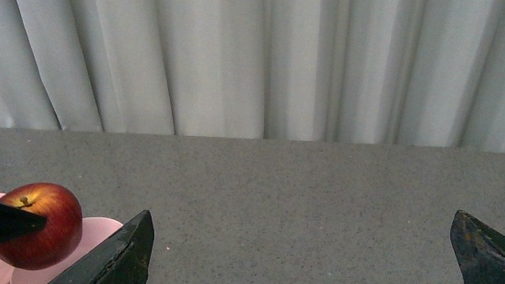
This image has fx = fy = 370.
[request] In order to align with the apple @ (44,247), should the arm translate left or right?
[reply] Left, judging by the image.
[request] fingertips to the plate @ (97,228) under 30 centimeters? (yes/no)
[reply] No
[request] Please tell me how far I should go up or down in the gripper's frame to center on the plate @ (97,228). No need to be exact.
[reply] Move 25 centimeters down.
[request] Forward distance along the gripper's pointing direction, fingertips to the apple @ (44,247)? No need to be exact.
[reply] 15 centimeters forward.
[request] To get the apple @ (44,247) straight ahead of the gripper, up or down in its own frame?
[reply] Go down.
